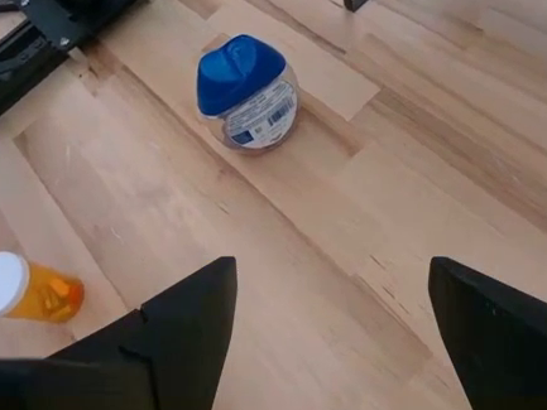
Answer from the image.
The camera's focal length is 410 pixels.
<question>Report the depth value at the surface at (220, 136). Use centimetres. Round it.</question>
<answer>32 centimetres</answer>
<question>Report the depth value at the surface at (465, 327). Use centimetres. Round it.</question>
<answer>9 centimetres</answer>
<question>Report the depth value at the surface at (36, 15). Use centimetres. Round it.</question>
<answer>47 centimetres</answer>
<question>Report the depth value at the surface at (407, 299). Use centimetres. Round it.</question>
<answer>27 centimetres</answer>
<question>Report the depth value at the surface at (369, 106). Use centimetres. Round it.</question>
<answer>34 centimetres</answer>
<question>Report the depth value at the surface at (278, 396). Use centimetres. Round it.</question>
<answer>27 centimetres</answer>
